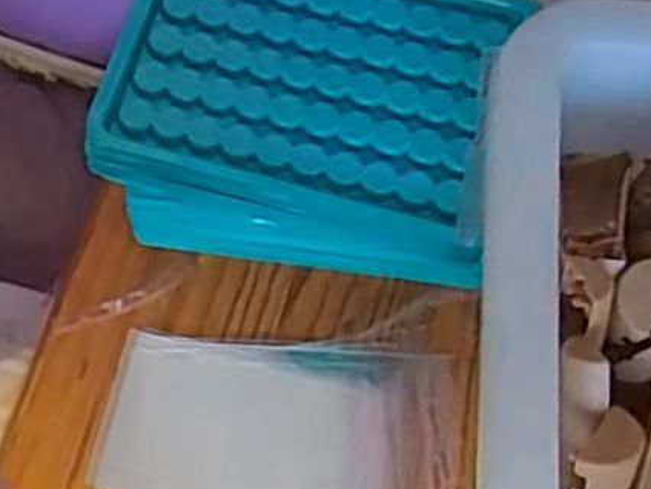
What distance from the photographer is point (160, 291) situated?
0.39m

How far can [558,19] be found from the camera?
30.7 cm

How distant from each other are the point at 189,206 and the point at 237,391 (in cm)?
7.2

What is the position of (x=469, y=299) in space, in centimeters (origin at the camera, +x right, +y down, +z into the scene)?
(5.2, 2.1, 40.6)

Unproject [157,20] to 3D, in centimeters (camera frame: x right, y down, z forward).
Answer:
(-5.8, -7.6, 35.9)

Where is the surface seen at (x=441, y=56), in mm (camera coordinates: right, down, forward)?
(37, -61, 360)

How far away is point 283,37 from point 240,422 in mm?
135

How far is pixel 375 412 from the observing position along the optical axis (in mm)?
384

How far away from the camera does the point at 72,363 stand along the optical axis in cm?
37.9

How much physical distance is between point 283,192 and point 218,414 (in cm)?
9.1

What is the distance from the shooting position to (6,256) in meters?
0.49

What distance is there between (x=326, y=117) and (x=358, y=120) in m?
0.01

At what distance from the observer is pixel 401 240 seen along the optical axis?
346 mm

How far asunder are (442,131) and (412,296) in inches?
3.10

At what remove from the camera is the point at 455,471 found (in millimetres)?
379

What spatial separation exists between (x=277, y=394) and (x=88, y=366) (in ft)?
0.23

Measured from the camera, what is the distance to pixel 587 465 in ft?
0.85

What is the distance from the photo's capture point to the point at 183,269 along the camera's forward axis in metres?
0.40
